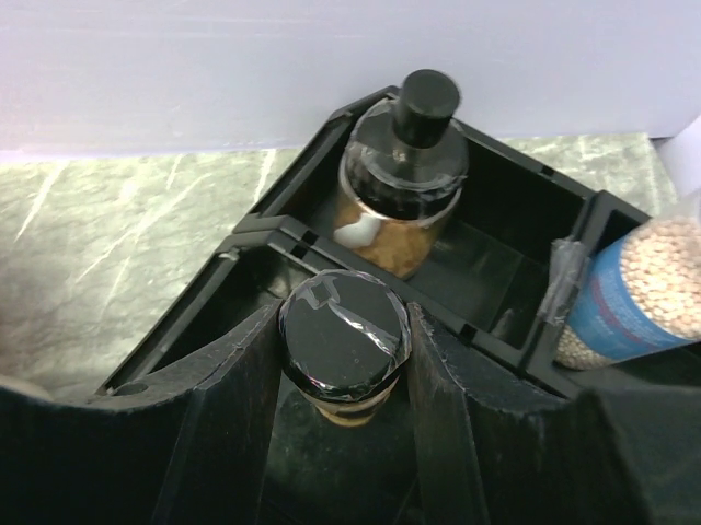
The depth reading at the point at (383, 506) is 23.6 cm.
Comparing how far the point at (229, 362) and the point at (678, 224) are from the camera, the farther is the point at (678, 224).
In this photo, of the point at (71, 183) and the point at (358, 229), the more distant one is the point at (71, 183).
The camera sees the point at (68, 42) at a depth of 24.2 cm.
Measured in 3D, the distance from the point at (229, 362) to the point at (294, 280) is 14.1 cm.
